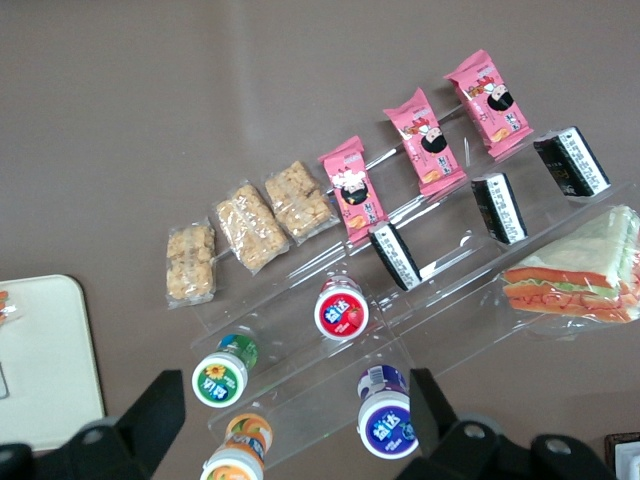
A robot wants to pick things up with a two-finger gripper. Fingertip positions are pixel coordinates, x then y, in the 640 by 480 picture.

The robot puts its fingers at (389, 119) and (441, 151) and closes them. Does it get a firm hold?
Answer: No

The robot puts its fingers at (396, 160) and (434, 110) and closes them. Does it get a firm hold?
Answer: Yes

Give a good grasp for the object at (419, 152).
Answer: [[395, 167], [449, 136]]

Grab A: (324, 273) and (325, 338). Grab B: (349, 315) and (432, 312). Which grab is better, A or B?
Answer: A

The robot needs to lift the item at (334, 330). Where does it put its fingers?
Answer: [[307, 305], [376, 308]]

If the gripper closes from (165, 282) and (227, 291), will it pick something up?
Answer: Yes

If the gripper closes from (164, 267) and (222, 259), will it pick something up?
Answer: Yes

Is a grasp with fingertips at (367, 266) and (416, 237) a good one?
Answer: Yes

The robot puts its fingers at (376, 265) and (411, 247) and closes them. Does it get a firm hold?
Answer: Yes

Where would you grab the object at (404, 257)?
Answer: [[373, 266], [413, 242]]

